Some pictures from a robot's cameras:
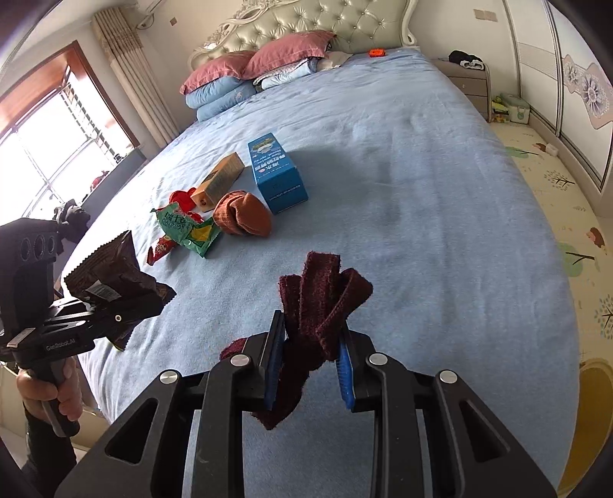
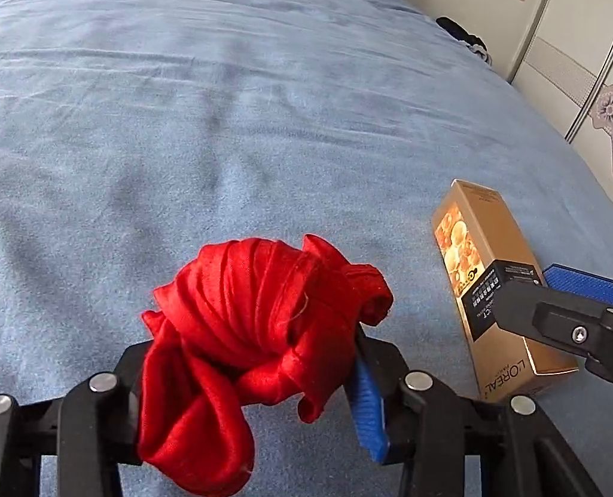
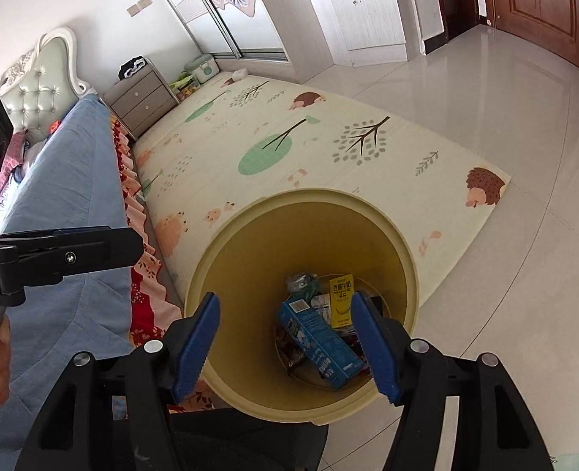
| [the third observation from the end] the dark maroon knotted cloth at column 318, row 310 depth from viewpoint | 9.7 cm |
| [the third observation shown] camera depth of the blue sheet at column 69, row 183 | 44.4 cm |
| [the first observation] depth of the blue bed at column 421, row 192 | 21.2 cm |
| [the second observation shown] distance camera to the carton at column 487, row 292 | 16.6 cm |
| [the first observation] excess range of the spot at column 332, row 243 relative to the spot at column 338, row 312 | 11.5 cm |
